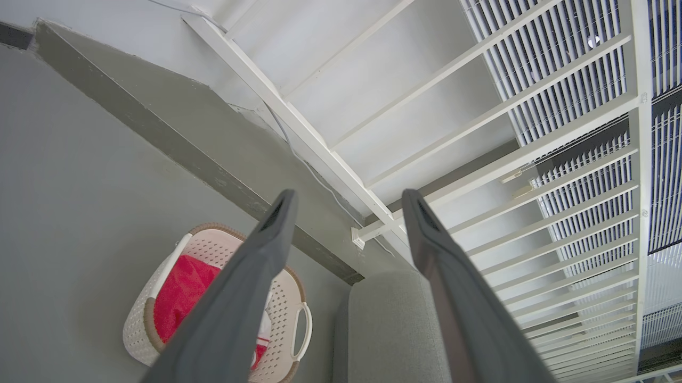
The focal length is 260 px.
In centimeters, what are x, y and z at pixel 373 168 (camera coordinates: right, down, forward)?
(14.5, -6.2, 115.7)

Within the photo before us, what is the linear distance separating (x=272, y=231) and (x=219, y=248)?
1.609ft

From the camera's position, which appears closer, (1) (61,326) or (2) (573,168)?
(1) (61,326)

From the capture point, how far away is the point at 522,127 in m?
0.831

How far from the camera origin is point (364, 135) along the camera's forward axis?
3.466 feet

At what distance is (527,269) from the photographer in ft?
4.049

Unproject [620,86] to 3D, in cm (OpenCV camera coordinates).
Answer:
(83.3, -28.8, 73.2)

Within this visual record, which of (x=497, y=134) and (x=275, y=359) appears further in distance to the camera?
(x=497, y=134)

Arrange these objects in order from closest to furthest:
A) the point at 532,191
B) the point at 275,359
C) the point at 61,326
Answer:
the point at 61,326, the point at 275,359, the point at 532,191

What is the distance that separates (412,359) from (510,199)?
80.7cm

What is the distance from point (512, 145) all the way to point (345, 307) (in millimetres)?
922

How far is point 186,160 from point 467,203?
1.060 m

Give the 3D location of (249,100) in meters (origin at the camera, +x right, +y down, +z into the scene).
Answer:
(-0.325, -0.295, 0.924)

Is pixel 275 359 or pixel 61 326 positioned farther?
pixel 275 359

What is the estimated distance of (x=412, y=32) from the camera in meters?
0.826

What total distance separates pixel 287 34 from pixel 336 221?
65.5 cm

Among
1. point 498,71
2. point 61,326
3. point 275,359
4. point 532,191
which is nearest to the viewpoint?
point 61,326

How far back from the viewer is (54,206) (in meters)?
0.404

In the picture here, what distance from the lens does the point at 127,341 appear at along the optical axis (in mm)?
379

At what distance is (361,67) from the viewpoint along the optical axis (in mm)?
894

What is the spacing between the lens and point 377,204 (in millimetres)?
930

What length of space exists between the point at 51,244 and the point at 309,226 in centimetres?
58.4

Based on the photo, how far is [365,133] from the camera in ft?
3.446
